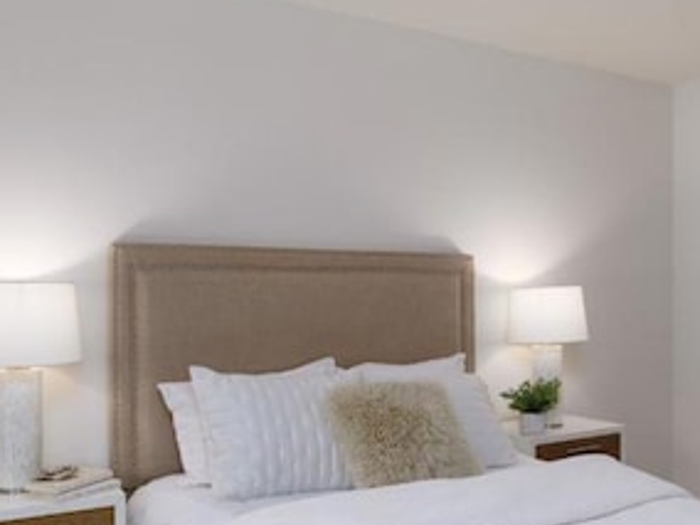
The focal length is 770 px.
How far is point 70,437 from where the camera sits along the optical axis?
2.75m

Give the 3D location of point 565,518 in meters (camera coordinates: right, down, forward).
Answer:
(0.56, 0.67, 1.94)

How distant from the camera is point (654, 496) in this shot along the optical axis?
2136 millimetres

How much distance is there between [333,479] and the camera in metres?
2.46

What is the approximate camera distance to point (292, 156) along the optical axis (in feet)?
10.6

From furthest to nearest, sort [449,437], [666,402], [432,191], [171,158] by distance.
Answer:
[666,402] > [432,191] > [171,158] > [449,437]

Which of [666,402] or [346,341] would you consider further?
[666,402]

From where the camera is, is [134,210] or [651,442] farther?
[651,442]

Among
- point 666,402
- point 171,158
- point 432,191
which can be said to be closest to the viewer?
point 171,158

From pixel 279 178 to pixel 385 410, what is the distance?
1.15m

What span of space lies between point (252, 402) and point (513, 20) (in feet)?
6.70

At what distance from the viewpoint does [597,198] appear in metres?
4.07

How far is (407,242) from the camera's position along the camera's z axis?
3.49 metres

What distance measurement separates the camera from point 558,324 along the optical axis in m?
3.49

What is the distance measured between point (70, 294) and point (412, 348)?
4.75 ft

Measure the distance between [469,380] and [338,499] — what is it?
1.06 m

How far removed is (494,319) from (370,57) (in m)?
1.35

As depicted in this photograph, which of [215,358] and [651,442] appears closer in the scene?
[215,358]

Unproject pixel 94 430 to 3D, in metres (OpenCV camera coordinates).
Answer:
(-0.91, 0.60, 2.78)

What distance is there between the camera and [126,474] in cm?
274

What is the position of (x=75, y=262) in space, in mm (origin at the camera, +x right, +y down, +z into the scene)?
(-970, 5, 2800)

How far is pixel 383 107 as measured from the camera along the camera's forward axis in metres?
3.45

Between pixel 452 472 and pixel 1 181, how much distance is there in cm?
180
